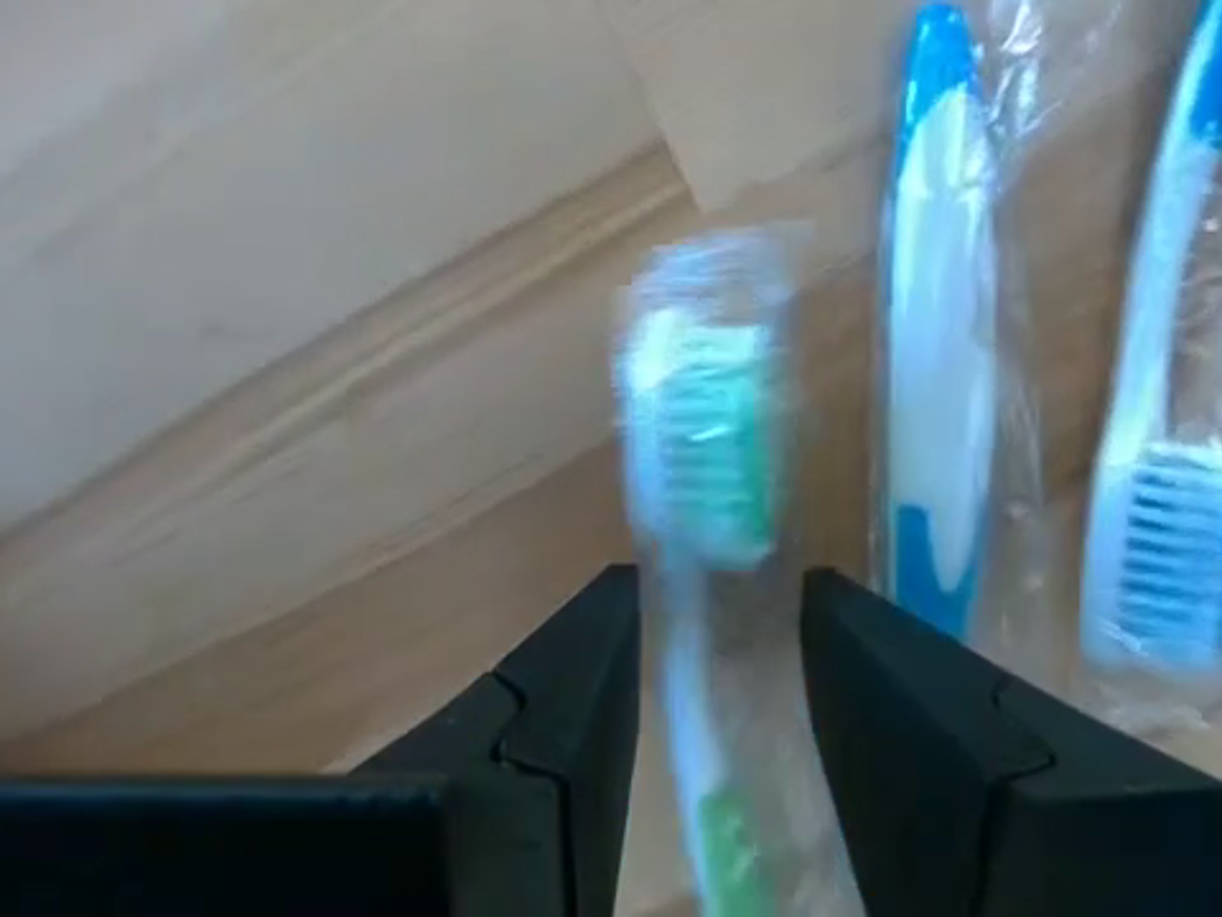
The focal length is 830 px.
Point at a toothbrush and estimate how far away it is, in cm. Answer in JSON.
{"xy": [940, 253], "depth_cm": 10.2}
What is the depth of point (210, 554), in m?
0.120
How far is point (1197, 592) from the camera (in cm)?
10.4
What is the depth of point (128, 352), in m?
0.115
